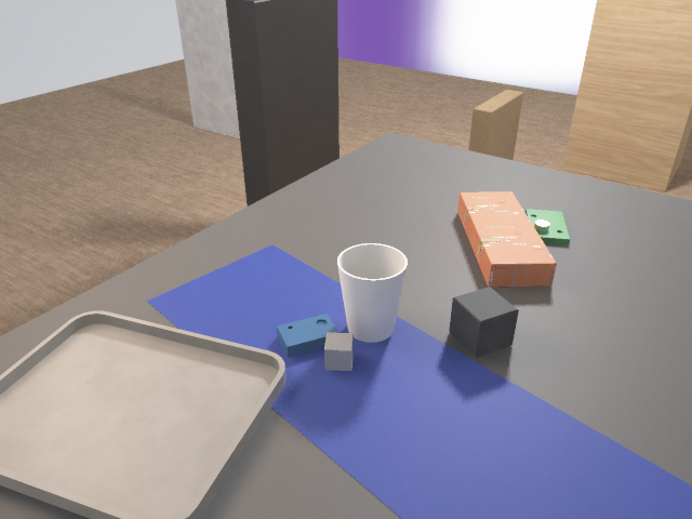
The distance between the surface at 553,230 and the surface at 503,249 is 15.9 centimetres.
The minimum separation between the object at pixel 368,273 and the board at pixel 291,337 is 1.8 centimetres.
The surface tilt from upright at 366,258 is 7 deg.
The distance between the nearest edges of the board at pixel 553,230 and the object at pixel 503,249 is 0.6 centimetres.
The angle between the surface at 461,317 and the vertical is 0 deg.
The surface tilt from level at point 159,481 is 0 deg.
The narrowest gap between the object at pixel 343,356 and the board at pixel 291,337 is 0.9 centimetres.
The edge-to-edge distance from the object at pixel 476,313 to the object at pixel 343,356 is 13.2 centimetres.
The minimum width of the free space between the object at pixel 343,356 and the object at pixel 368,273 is 2.2 centimetres.
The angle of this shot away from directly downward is 58 deg.
